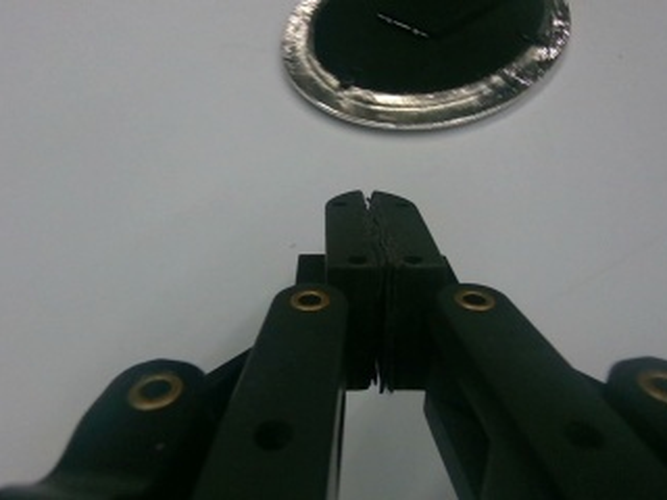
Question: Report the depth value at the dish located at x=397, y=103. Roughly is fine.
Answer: 19 centimetres

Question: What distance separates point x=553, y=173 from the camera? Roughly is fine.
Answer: 17 centimetres

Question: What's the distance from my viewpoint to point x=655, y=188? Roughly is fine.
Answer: 17 centimetres

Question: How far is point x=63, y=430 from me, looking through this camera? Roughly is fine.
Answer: 12 centimetres

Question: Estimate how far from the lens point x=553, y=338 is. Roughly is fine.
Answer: 14 centimetres

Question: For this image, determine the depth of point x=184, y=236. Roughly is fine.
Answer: 15 centimetres

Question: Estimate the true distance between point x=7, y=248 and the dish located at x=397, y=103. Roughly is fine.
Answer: 15 centimetres

